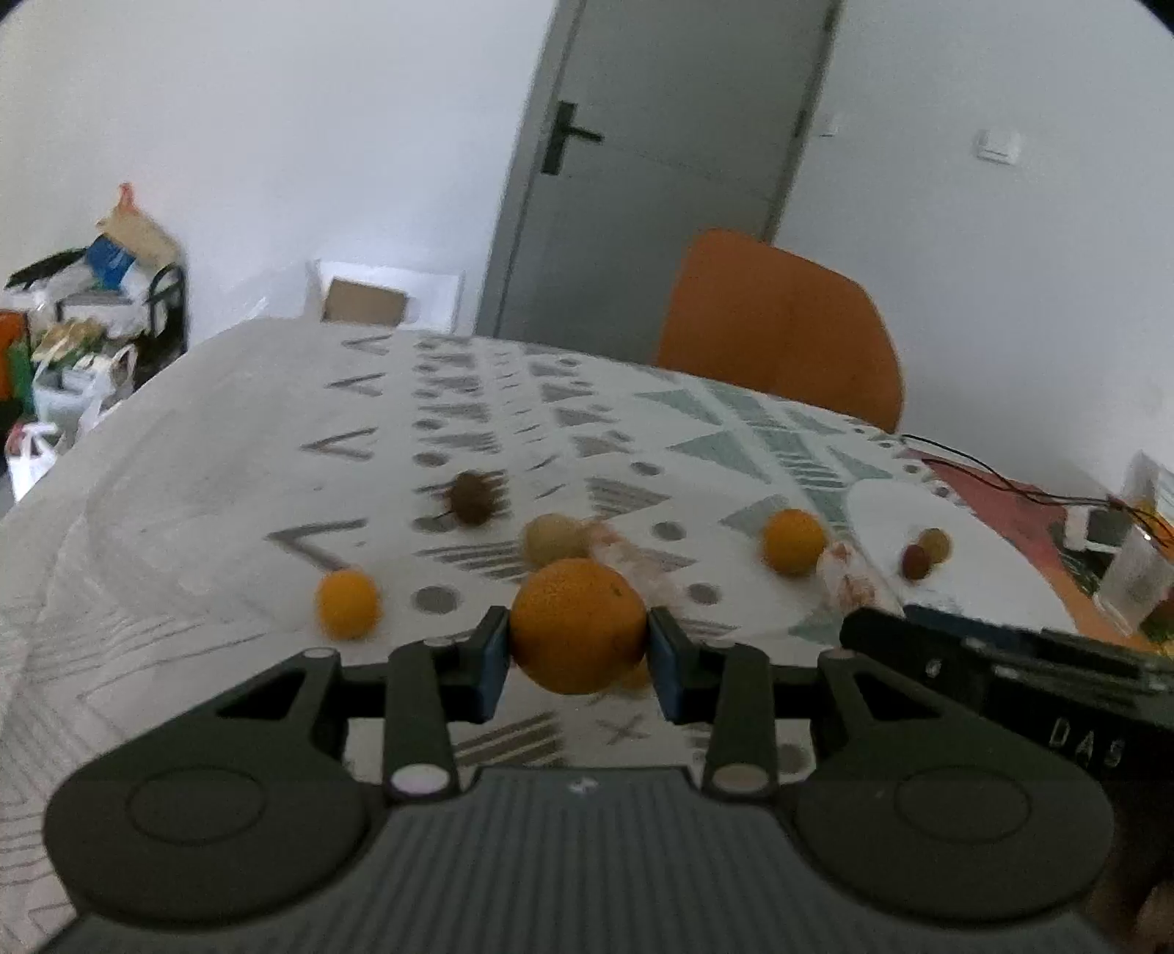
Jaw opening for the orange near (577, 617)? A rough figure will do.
0.03 meters

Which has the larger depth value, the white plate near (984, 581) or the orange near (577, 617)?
The white plate

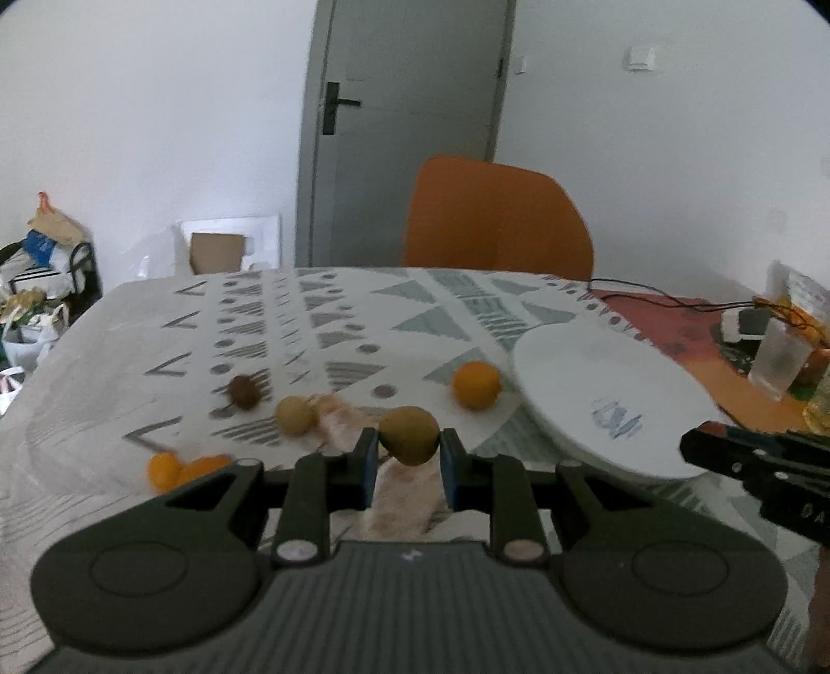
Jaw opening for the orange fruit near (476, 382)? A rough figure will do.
0.04 meters

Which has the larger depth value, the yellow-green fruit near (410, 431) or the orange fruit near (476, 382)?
The orange fruit

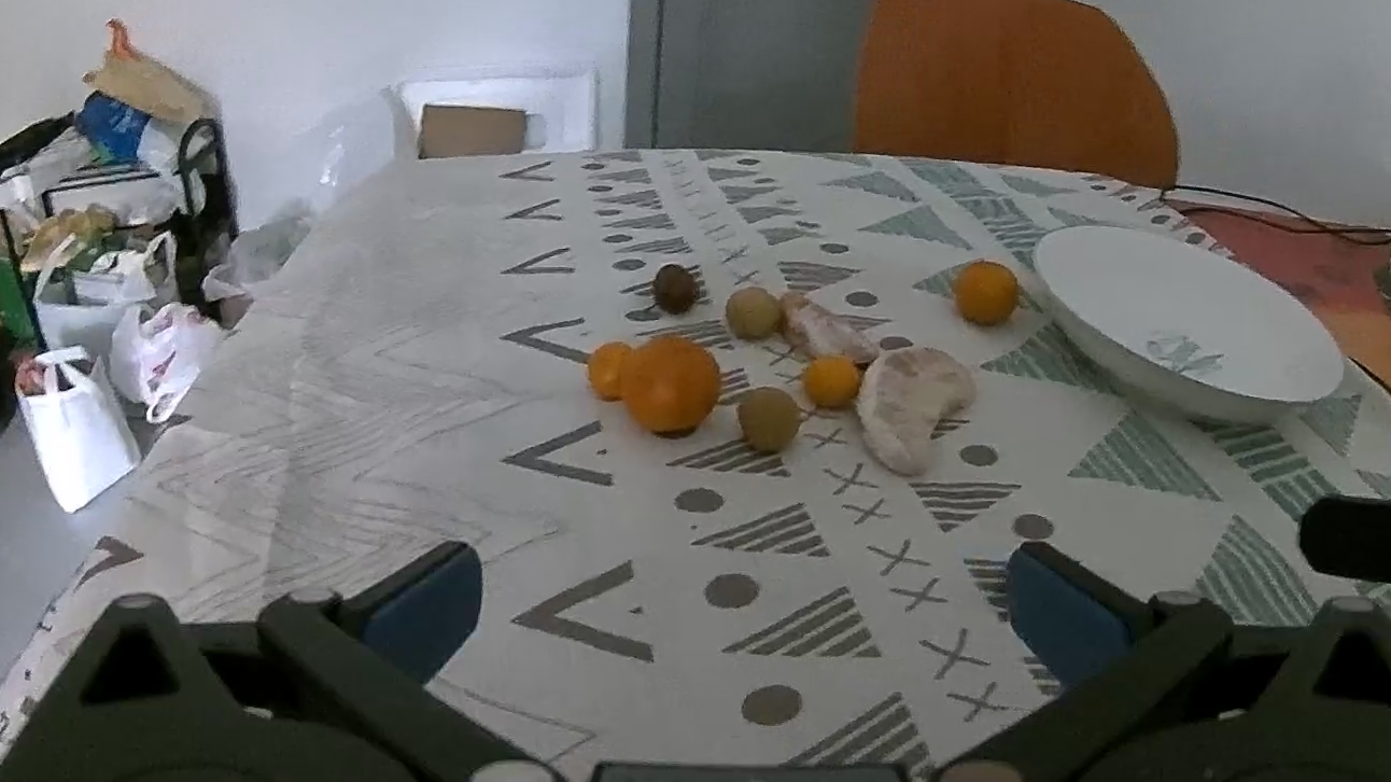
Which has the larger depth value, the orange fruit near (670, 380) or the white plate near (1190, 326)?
The white plate

